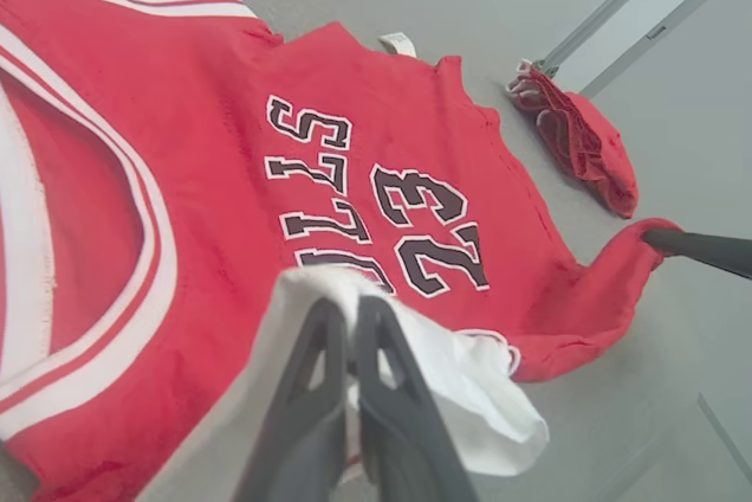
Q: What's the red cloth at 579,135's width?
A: 6.0 centimeters.
